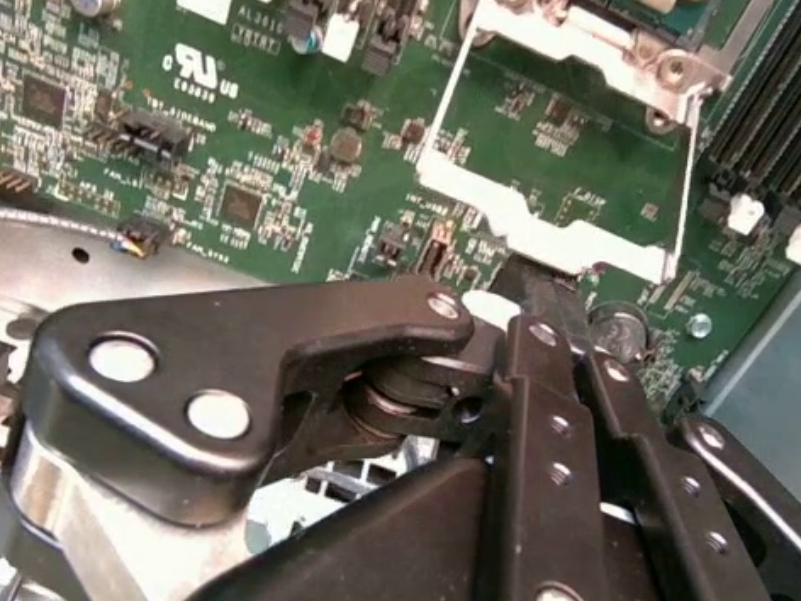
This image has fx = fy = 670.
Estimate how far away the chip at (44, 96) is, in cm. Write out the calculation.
Real size ≈ 1.2 cm
Edges: (36, 122), (50, 81)
Size in pixels = √((50 - 36)² + (122 - 81)²) = 43 px
Distance from the camera = focal length × real size / size in pixels = 670 × 1.2 / 43 = 18.7 cm
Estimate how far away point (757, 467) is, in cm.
11.6
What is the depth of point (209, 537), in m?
0.068
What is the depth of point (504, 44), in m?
0.174
